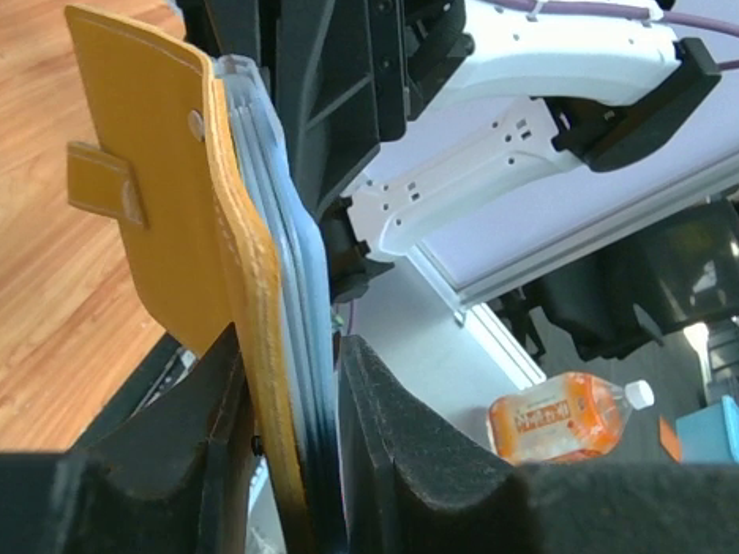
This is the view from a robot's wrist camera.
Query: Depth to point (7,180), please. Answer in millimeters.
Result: 536 mm.
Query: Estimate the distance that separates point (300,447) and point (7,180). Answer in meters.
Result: 0.530 m.
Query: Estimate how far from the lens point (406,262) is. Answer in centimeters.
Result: 96.8 cm.
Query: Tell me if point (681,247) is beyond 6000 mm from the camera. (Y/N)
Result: N.
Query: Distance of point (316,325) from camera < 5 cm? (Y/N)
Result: N.
